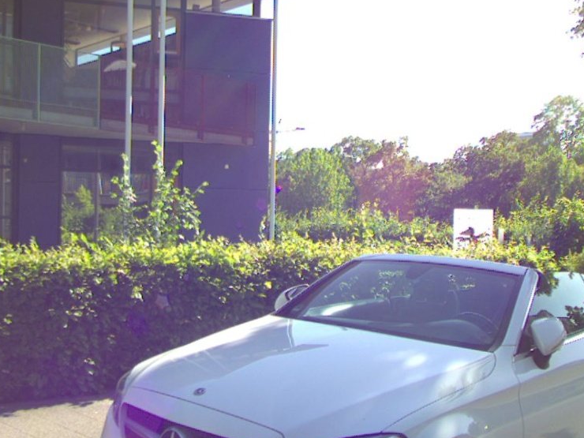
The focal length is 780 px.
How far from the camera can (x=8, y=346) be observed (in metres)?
6.05

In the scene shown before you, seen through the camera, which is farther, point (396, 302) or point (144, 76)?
point (144, 76)

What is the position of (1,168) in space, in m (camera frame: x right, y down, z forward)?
(-6.26, -1.05, 16.35)

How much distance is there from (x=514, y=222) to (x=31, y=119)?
15.2 metres

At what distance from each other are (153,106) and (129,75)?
1209 millimetres

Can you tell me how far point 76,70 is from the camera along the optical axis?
14232 mm

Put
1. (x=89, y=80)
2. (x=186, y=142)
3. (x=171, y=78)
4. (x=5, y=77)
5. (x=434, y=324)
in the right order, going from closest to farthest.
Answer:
(x=434, y=324), (x=5, y=77), (x=89, y=80), (x=171, y=78), (x=186, y=142)

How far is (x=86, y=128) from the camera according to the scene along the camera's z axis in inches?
603

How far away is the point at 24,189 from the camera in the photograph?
15.8 metres

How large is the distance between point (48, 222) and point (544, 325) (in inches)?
532

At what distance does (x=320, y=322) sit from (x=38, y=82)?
1086cm

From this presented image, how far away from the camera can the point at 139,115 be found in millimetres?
15354

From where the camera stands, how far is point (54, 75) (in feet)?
52.7

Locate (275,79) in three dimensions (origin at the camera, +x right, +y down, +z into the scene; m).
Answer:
(-0.40, -2.92, 17.16)

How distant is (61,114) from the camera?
1406 centimetres

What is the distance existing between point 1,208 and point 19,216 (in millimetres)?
838

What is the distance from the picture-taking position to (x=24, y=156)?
15733 mm

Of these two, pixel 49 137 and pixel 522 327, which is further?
pixel 49 137

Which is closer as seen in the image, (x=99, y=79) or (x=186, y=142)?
(x=99, y=79)

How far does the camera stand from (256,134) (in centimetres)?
1755

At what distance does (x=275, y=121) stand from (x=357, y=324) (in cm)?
1307

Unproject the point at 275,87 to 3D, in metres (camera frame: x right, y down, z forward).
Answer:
(-0.41, -2.74, 17.17)

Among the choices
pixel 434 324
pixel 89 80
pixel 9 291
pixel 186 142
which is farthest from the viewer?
pixel 186 142
